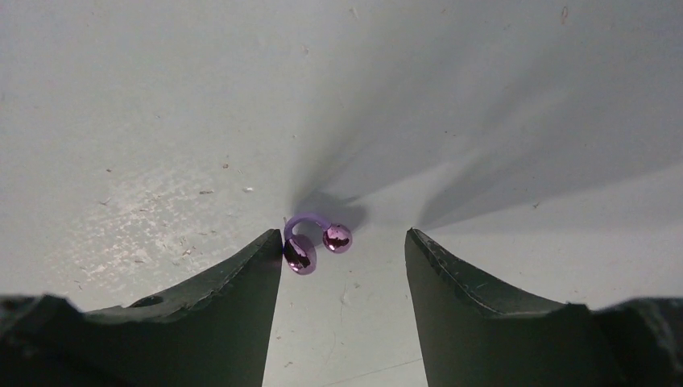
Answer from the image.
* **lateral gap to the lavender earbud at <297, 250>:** left: 0.8 in
